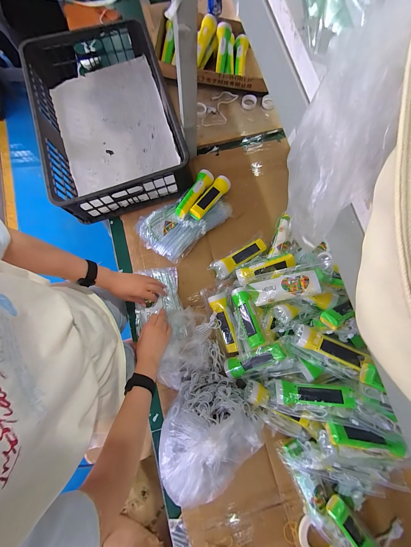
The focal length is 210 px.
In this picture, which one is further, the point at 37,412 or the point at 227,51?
the point at 227,51

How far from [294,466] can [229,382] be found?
0.264 meters

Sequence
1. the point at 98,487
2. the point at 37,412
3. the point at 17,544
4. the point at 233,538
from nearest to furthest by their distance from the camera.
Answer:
the point at 17,544, the point at 37,412, the point at 98,487, the point at 233,538

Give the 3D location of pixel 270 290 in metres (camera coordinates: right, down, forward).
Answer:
(0.167, 0.043, 0.539)

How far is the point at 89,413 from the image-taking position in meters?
0.312

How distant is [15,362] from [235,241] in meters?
0.582

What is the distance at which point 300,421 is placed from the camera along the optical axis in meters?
0.546

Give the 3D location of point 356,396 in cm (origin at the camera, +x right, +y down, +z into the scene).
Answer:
(31.0, 25.3, 42.8)

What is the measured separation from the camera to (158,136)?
74.0 centimetres

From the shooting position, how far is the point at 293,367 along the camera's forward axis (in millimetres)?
525

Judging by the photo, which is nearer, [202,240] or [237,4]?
[237,4]

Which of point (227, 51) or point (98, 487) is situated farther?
point (227, 51)

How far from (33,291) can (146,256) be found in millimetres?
364

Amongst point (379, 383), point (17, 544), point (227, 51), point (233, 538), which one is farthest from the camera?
point (227, 51)

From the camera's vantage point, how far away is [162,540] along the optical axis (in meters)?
0.885

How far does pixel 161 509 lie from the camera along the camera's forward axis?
0.992 meters

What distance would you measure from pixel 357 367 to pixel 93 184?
3.062 ft

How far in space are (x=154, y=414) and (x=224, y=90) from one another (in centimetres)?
114.1

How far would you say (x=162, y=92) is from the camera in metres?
0.692

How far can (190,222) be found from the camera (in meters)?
0.646

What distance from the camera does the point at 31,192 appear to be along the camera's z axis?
1669mm

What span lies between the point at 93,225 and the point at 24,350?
1.765m

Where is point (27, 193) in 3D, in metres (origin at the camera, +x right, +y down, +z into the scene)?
(-1.420, -0.636, 1.663)
